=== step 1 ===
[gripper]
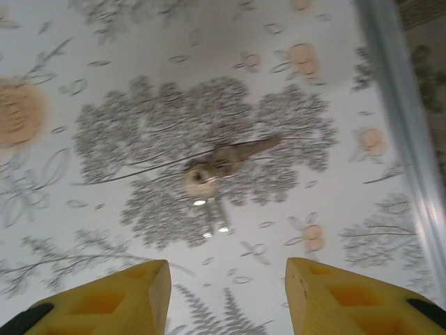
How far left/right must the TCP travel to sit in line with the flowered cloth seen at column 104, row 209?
6.2 centimeters left
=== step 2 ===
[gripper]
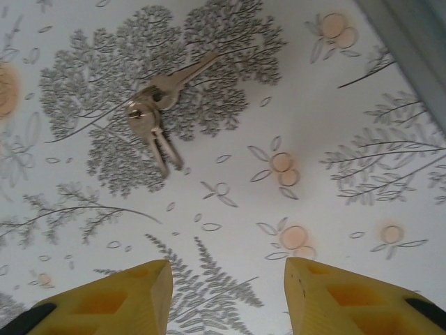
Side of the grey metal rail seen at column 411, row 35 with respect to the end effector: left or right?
right
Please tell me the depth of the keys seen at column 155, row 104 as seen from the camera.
13.4 centimeters
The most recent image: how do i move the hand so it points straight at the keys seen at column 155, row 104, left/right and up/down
3.5 centimeters left and 4.3 centimeters up
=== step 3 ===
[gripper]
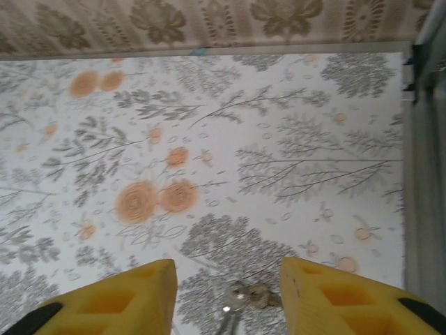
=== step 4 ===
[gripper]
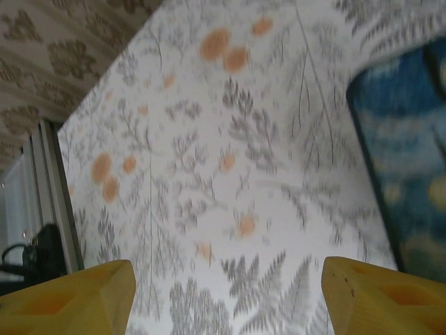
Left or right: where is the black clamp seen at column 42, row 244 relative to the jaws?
left
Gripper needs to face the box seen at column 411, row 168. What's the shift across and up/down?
6.9 centimeters right and 2.9 centimeters up
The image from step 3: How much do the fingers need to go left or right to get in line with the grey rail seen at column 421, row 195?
14.0 centimeters right
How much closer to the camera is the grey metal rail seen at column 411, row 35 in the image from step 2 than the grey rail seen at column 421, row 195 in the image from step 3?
8.4 centimeters
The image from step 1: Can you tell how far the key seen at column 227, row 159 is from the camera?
14.0 centimeters
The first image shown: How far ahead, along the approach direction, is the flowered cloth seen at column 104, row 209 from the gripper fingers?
4.8 centimeters
